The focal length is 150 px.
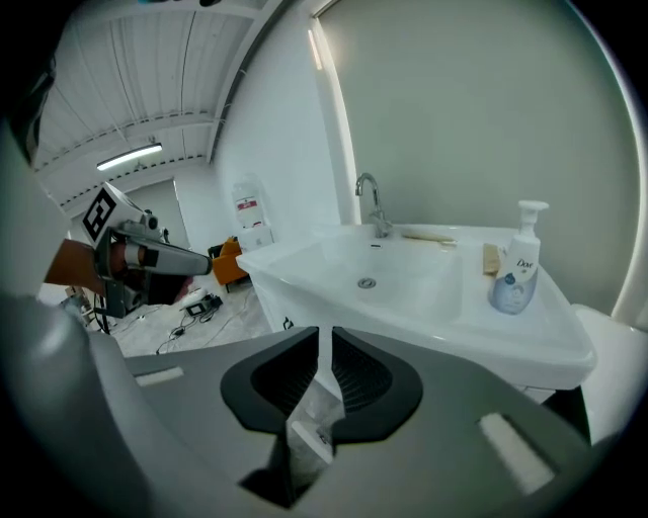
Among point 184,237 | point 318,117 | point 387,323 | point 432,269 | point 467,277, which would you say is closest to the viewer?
point 387,323

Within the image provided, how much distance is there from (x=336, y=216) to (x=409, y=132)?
21.70 inches

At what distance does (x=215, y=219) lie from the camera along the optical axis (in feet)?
11.73

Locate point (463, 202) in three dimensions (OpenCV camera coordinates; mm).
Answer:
(572, -218, 493)

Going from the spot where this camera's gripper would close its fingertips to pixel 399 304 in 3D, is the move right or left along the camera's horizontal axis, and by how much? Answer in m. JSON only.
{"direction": "right", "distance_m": 0.228}

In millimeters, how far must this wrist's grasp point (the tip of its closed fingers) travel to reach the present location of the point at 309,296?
202

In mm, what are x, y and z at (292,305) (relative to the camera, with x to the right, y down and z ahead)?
(-99, 146, 430)

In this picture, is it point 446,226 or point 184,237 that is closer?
point 446,226

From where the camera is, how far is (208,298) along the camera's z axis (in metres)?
1.63

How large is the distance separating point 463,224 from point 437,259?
0.931 feet

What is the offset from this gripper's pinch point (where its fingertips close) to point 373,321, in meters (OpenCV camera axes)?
(0.074, 0.041, 0.096)

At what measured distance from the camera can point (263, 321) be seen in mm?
1316

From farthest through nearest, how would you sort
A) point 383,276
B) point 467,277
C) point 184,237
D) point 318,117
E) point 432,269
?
point 184,237
point 318,117
point 383,276
point 432,269
point 467,277

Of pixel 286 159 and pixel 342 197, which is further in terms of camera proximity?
pixel 286 159

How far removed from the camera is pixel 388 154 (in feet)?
2.11

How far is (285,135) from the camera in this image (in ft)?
2.92

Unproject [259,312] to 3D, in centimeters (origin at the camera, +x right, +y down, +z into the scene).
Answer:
(-68.9, 59.5, 146.8)

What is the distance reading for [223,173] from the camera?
8.269ft

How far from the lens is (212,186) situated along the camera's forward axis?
338.3 cm

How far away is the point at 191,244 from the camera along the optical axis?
329.4 centimetres

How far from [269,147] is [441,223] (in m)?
1.32

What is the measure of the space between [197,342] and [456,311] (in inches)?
71.11

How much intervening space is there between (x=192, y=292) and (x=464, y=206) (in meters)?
2.56

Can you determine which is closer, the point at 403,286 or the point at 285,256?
the point at 403,286

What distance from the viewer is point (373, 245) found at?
0.60 m

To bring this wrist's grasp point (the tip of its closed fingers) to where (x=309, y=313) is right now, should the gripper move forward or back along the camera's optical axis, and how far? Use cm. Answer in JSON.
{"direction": "forward", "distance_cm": 24.2}

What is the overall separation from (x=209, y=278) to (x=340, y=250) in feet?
10.74
